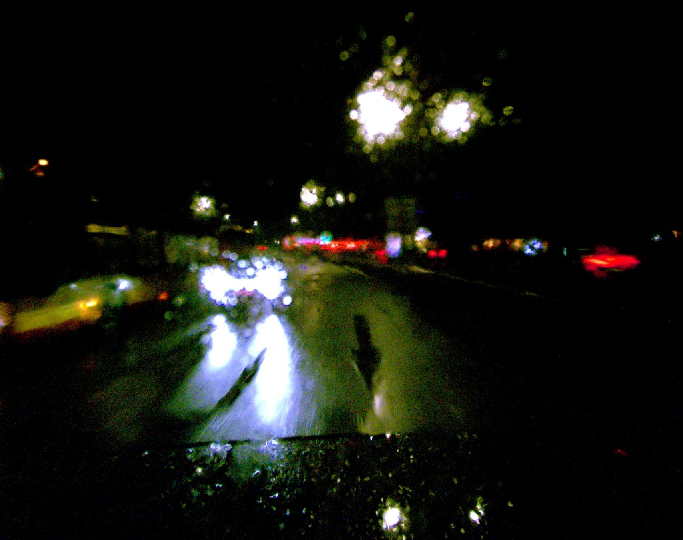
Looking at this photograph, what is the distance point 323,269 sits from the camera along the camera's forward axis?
107 ft

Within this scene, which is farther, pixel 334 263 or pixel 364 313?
pixel 334 263

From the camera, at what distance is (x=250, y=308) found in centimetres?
1022

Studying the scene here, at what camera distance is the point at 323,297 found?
13168 mm

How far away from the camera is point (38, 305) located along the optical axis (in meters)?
5.89

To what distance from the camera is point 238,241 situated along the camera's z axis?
33.9 ft

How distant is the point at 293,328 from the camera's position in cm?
810

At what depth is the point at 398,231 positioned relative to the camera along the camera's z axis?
26.8 meters

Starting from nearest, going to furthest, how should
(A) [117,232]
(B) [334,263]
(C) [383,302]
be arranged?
(A) [117,232] → (C) [383,302] → (B) [334,263]

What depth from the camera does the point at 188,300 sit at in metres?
11.6

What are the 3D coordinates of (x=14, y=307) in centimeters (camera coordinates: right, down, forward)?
(-484, 54, 549)

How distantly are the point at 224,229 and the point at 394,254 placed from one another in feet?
71.7

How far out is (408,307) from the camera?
411 inches

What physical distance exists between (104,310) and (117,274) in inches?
38.2

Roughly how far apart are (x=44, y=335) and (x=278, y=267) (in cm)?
538

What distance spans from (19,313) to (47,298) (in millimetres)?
555

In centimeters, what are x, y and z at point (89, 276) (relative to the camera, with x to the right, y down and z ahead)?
(-516, 13, 752)

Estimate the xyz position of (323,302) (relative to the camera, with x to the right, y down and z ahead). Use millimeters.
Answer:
(-598, 1033, 11927)

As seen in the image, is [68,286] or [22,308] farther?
[68,286]

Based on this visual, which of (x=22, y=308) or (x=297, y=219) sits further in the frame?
(x=297, y=219)

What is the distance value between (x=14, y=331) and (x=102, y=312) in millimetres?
2021

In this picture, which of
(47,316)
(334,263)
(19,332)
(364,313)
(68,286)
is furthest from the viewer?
(334,263)

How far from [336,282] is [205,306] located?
8.00 metres
